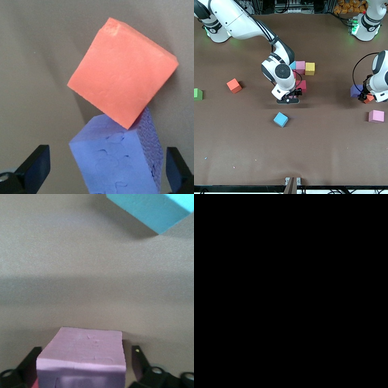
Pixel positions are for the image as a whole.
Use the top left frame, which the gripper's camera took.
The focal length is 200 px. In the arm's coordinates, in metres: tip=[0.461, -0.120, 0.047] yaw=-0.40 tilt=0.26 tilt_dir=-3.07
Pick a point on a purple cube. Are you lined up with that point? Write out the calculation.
Purple cube: at (117, 164)
Spot straight below the gripper: (108, 157)
Offset right in the picture ≈ 0.009 m
Offset up in the picture ≈ -0.003 m
Picture right, in the arm's axes = (cos(yaw), sin(yaw)) = (cos(-0.40), sin(-0.40)) = (0.921, -0.389)
Picture up, in the arm's axes = (-sin(yaw), cos(yaw)) = (0.389, 0.921)
Move = offset right × picture right + offset up × picture up = 0.009 × (0.921, -0.389) + (-0.003) × (0.389, 0.921) = (0.007, -0.006) m
New position = tip + move = (0.461, -0.120) + (0.007, -0.006) = (0.468, -0.126) m
Distance to move = √(0.007² + (-0.006)²) = 0.009 m
Lined up (within 0.02 m)? 0.009 < 0.02, so yes
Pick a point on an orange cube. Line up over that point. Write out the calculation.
Orange cube: at (121, 77)
Spot straight below the gripper: (108, 157)
Offset right in the picture ≈ 0.015 m
Offset up in the picture ≈ 0.068 m
Picture right, in the arm's axes = (cos(yaw), sin(yaw)) = (cos(-0.40), sin(-0.40)) = (0.921, -0.389)
Picture up, in the arm's axes = (-sin(yaw), cos(yaw)) = (0.389, 0.921)
Move = offset right × picture right + offset up × picture up = 0.015 × (0.921, -0.389) + 0.068 × (0.389, 0.921) = (0.040, 0.057) m
New position = tip + move = (0.461, -0.120) + (0.040, 0.057) = (0.501, -0.063) m
Distance to move = √(0.040² + 0.057²) = 0.070 m
Lined up already (within 0.02 m)? 0.070 ≥ 0.02, so no
